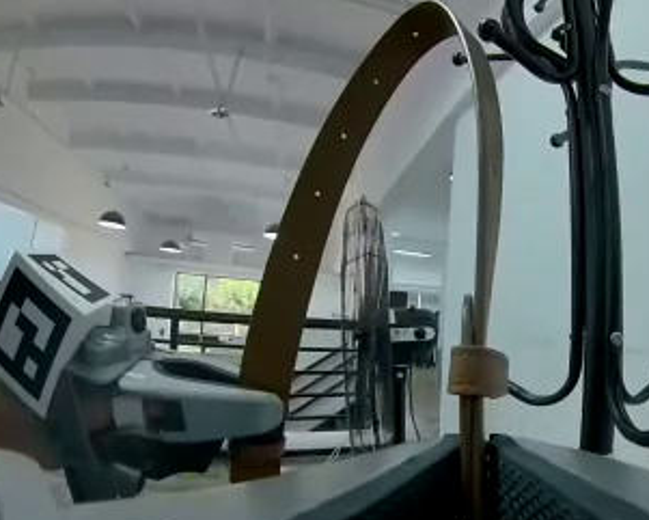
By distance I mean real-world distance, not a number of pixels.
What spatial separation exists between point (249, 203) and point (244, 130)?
1.739m

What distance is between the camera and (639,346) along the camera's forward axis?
409 millimetres

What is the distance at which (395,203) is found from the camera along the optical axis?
10.069 feet

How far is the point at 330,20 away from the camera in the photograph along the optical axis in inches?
112.76

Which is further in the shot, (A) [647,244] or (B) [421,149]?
(B) [421,149]

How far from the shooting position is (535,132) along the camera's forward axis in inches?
34.28

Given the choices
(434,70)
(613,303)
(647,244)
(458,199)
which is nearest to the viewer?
(613,303)

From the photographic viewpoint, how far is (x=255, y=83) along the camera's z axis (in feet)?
12.466

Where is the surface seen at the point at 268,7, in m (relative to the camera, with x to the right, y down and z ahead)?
(-0.707, -2.288, 2.829)

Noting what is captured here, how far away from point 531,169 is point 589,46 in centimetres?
76.7

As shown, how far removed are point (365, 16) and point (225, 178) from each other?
361.9cm

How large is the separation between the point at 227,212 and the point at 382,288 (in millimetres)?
5736

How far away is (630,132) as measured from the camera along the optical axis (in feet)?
1.556

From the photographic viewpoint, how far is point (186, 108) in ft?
14.103

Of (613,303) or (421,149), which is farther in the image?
(421,149)

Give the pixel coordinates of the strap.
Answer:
[330, 175]

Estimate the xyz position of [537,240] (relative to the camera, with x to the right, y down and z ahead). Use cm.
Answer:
(60.7, -6.4, 80.6)

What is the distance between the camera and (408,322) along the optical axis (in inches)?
34.26
